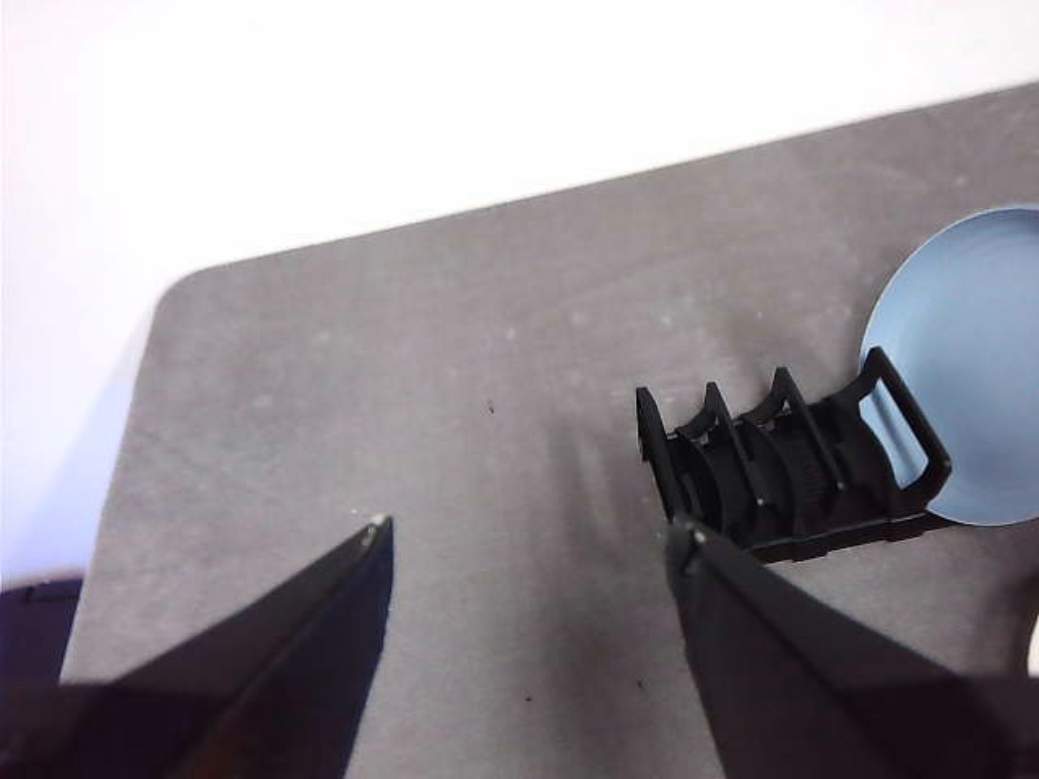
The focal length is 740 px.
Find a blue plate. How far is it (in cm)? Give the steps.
Location: (953, 320)
Opposite edges: (950, 226), (950, 518)
Size in the image = 518 − 226 = 292 px
True size ≈ 19.6 cm
Depth = focal length × true size / size in the image = 740 × 19.6 / 292 = 49.7 cm
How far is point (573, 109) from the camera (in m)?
0.76
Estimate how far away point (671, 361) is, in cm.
64.7
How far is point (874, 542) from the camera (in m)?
0.52
